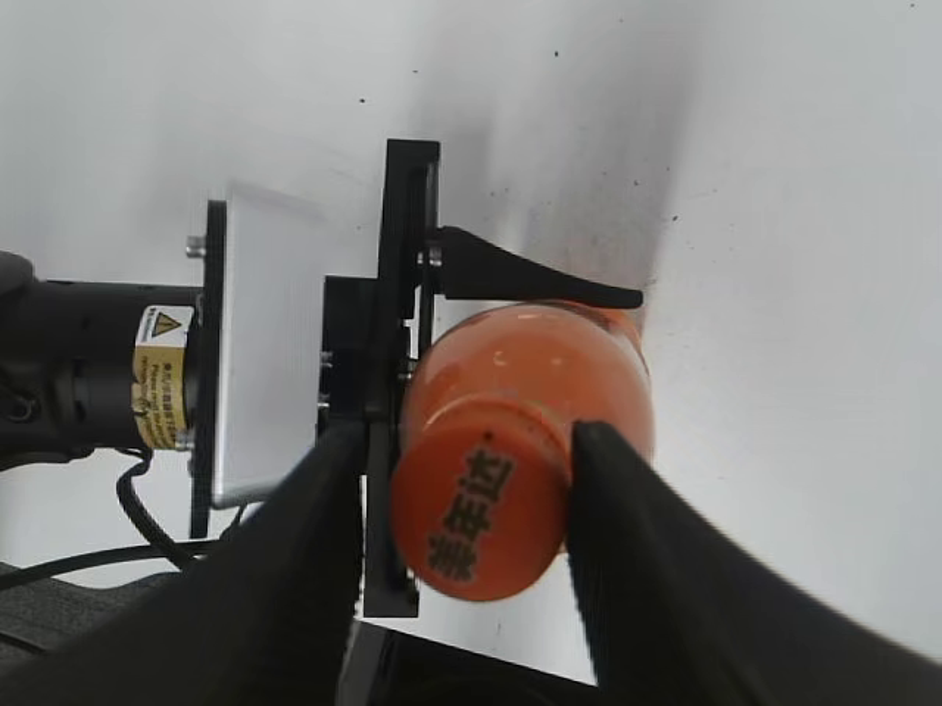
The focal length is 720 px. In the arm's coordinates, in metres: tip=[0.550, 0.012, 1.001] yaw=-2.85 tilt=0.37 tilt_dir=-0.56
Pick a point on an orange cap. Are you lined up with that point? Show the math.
Orange cap: pixel (482, 478)
Spot straight below the gripper: (467, 477)
Offset right in the image ≈ 0.004 m
Offset up in the image ≈ 0.003 m
Image right, in the arm's axes = (cos(yaw), sin(yaw)) = (cos(-2.85), sin(-2.85)) = (-0.958, -0.287)
Image up, in the arm's axes = (-sin(yaw), cos(yaw)) = (0.287, -0.958)
Move = offset right × image right + offset up × image up = 0.004 × (-0.958, -0.287) + 0.003 × (0.287, -0.958) = (-0.003, -0.004) m
Goal = tip + move = (0.550, 0.012) + (-0.003, -0.004) = (0.547, 0.008) m
Length of the move = √((-0.003)² + (-0.004)²) = 0.005 m
Lined up (within 0.02 m)? 0.005 < 0.02, so yes
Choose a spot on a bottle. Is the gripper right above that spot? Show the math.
Bottle: pixel (508, 452)
Spot straight below the gripper: (467, 477)
Offset right in the image ≈ 0.008 m
Offset up in the image ≈ 0.007 m
Image right, in the arm's axes = (cos(yaw), sin(yaw)) = (cos(-2.85), sin(-2.85)) = (-0.958, -0.287)
Image up, in the arm's axes = (-sin(yaw), cos(yaw)) = (0.287, -0.958)
Move = offset right × image right + offset up × image up = 0.008 × (-0.958, -0.287) + 0.007 × (0.287, -0.958) = (-0.006, -0.009) m
Goal = tip + move = (0.550, 0.012) + (-0.006, -0.009) = (0.544, 0.003) m
Length of the move = √((-0.006)² + (-0.009)²) = 0.011 m
Lined up (within 0.02 m)? 0.011 < 0.02, so yes
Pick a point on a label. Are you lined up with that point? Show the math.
Label: pixel (158, 405)
Spot straight below the gripper: (467, 477)
Offset right in the image ≈ -0.113 m
Offset up in the image ≈ -0.014 m (measured parallel to the ground, though from here the point appears above the landing spot)
Image right, in the arm's axes = (cos(yaw), sin(yaw)) = (cos(-2.85), sin(-2.85)) = (-0.958, -0.287)
Image up, in the arm's axes = (-sin(yaw), cos(yaw)) = (0.287, -0.958)
Move = offset right × image right + offset up × image up = -0.113 × (-0.958, -0.287) + (-0.014) × (0.287, -0.958) = (0.104, 0.046) m
Goal = tip + move = (0.550, 0.012) + (0.104, 0.046) = (0.654, 0.058) m
Length of the move = √(0.104² + 0.046²) = 0.114 m
Lined up (within 0.02 m)? 0.114 ≥ 0.02, so no
